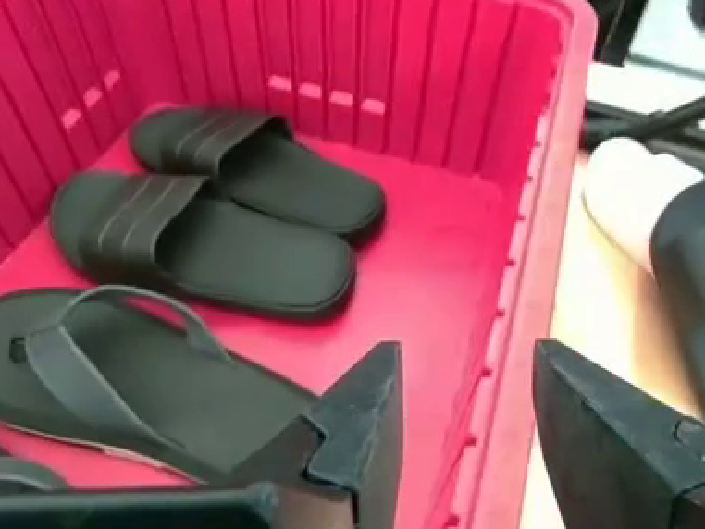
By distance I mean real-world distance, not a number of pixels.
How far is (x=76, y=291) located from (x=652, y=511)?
0.492 m

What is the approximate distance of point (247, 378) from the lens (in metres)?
0.440

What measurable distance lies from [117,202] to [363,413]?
1.548 ft

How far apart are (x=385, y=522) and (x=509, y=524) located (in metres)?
0.150

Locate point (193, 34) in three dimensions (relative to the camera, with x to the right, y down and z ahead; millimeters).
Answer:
(-151, -221, 588)

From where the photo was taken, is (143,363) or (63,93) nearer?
(143,363)

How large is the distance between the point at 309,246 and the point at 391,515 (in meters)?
0.419

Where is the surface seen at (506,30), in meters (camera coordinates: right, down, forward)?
(0.124, -0.190, 0.471)

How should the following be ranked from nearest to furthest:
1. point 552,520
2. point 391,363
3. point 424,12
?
point 391,363
point 552,520
point 424,12

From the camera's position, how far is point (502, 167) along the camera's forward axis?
0.565m

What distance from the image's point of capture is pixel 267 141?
570 mm

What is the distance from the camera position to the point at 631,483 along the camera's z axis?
66 millimetres

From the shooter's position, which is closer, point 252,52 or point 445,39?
point 445,39

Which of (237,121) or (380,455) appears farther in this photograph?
(237,121)

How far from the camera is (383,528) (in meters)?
0.080

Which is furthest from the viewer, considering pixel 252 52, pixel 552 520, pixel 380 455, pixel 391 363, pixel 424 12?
pixel 252 52

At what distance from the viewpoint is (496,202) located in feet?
1.882

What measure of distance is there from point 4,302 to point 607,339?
0.474 m

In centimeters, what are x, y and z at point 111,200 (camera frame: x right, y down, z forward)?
(-19.4, -5.2, 50.8)

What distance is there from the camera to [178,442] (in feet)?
1.334

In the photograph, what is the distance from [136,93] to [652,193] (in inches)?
20.36

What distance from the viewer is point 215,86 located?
62.7 centimetres

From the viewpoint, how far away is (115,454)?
16.70 inches
